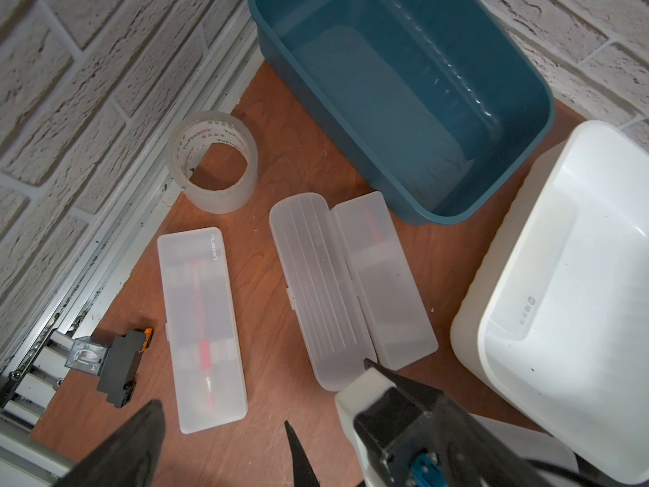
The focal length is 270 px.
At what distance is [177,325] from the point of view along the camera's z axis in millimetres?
281

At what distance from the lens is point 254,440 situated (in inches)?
12.07

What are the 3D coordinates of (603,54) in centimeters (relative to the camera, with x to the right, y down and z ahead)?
(40.3, -25.8, 44.3)

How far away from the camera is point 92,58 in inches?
8.95

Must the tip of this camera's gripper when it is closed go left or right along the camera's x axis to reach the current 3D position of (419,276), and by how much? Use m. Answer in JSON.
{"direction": "right", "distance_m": 0.132}

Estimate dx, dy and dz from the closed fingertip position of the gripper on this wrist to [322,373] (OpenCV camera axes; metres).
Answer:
(0.004, 0.090, 0.222)

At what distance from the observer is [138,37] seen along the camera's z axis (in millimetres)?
263

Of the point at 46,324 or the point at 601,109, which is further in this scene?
the point at 601,109

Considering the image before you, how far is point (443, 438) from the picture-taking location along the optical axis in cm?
9.0

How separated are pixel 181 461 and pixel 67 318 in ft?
0.669

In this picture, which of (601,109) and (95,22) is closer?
(95,22)

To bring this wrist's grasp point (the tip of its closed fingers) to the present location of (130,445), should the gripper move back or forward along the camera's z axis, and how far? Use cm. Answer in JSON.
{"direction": "back", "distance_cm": 2.6}

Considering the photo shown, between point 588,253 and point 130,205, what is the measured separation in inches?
24.68

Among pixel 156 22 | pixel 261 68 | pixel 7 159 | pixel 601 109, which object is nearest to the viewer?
pixel 7 159

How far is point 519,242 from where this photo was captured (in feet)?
1.069

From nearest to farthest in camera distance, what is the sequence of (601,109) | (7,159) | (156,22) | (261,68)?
(7,159) < (156,22) < (261,68) < (601,109)

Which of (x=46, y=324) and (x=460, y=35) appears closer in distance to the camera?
(x=46, y=324)

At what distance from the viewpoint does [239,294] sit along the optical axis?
0.321 m

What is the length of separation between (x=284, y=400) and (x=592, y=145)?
0.508 m

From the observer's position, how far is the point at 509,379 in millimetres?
351

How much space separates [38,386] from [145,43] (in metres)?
0.373

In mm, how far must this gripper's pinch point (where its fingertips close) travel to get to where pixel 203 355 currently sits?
233

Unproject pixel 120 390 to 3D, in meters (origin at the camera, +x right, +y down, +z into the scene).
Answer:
(-0.212, 0.142, 0.260)

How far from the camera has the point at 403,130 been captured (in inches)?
15.66

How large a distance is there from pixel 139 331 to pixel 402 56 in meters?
0.484

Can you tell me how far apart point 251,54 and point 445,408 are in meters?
0.434

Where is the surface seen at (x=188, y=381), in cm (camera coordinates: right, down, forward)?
(-14.5, 13.7, 27.4)
